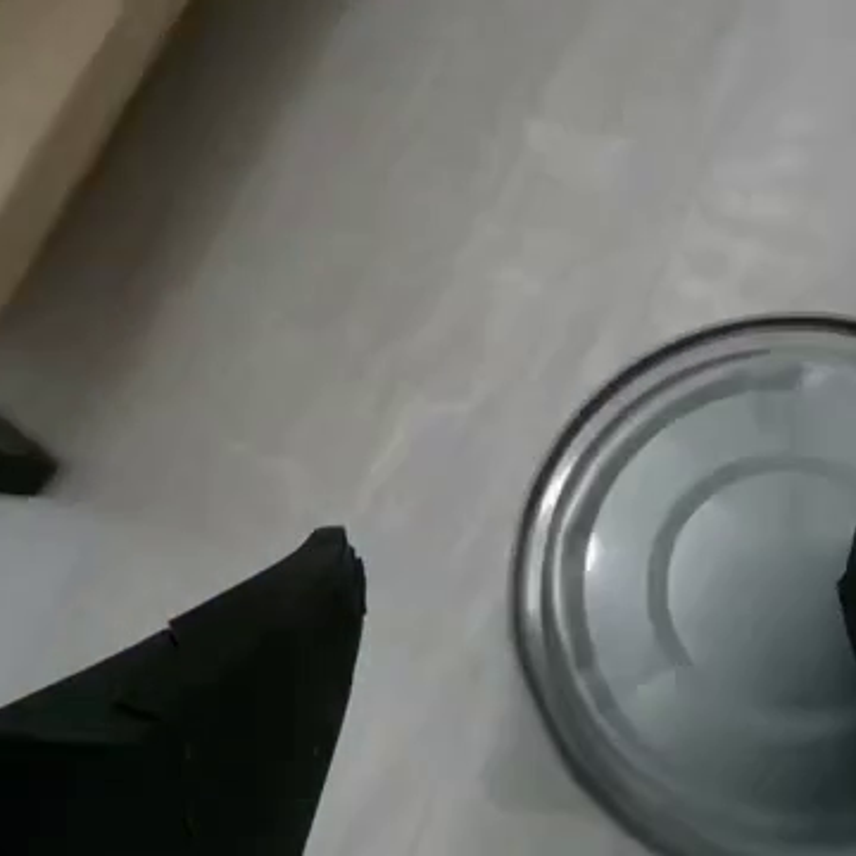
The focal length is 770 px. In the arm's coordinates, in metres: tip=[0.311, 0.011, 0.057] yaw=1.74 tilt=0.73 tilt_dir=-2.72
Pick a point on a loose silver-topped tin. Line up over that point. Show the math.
Loose silver-topped tin: at (807, 583)
Where the gripper would land: (616, 589)
Offset right in the image ≈ 0.029 m
Offset up in the image ≈ 0.000 m
Image right, in the arm's axes = (cos(yaw), sin(yaw)) = (cos(1.74), sin(1.74)) = (-0.168, 0.986)
Image up, in the arm's axes = (-sin(yaw), cos(yaw)) = (-0.986, -0.168)
Move = offset right · image right + offset up · image up = 0.029 · (-0.168, 0.986) + 0.000 · (-0.986, -0.168) = (-0.005, 0.029) m
Goal = tip + move = (0.311, 0.011) + (-0.005, 0.029) = (0.306, 0.040) m
Distance to move = √((-0.005)² + 0.029²) = 0.029 m
Already lined up (within 0.02 m)? 0.029 ≥ 0.02, so no
